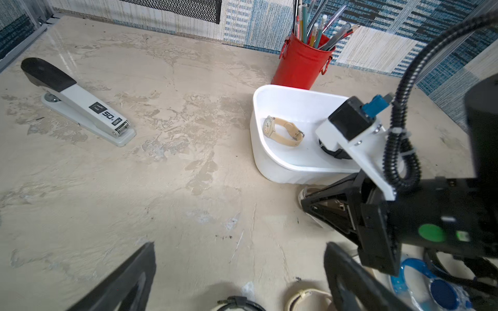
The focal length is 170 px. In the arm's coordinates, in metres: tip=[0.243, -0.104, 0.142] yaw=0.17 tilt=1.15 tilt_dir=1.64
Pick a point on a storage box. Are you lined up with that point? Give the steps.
Storage box: at (269, 162)
Going straight down, the gripper lands at: (215, 273)
Gap right in the picture ≈ 0.056 m
Gap up in the picture ≈ 0.113 m
Picture right, in the arm's axes = (cos(yaw), sin(yaw)) = (cos(0.17), sin(0.17)) = (0.986, 0.169)
Picture up, in the arm's axes = (-sin(yaw), cos(yaw)) = (-0.169, 0.986)
Move = gap right × picture right + gap up × picture up = 0.056 × (0.986, 0.169) + 0.113 × (-0.169, 0.986) = (0.036, 0.121) m
New position = tip + move = (0.243, -0.104) + (0.036, 0.121) = (0.279, 0.017) m
Distance to move = √(0.036² + 0.121²) = 0.126 m
Lined up (within 0.02 m)? 0.126 ≥ 0.02, so no
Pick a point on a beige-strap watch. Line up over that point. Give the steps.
Beige-strap watch: at (282, 132)
Going straight down, the gripper lands at: (215, 273)
Gap right in the picture ≈ 0.108 m
Gap up in the picture ≈ 0.214 m
Picture right, in the arm's axes = (cos(yaw), sin(yaw)) = (cos(0.17), sin(0.17)) = (0.986, 0.169)
Picture up, in the arm's axes = (-sin(yaw), cos(yaw)) = (-0.169, 0.986)
Move = gap right × picture right + gap up × picture up = 0.108 × (0.986, 0.169) + 0.214 × (-0.169, 0.986) = (0.070, 0.229) m
New position = tip + move = (0.243, -0.104) + (0.070, 0.229) = (0.313, 0.125) m
Distance to move = √(0.070² + 0.229²) = 0.239 m
Lined up before moving (within 0.02 m)? 0.239 ≥ 0.02, so no
